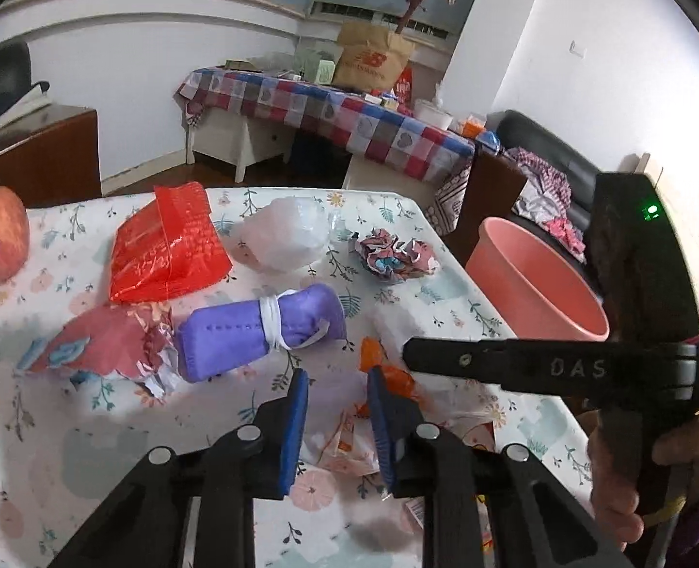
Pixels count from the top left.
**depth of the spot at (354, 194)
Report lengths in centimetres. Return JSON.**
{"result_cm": 33.6}

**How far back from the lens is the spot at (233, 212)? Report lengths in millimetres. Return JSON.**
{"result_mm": 259}

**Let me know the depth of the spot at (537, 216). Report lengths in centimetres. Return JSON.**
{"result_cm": 105.9}

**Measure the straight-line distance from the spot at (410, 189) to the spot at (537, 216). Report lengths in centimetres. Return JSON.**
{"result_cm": 56.3}

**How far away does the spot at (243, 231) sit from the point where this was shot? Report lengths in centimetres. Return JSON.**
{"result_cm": 21.1}

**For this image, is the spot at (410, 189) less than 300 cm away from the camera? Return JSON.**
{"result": true}

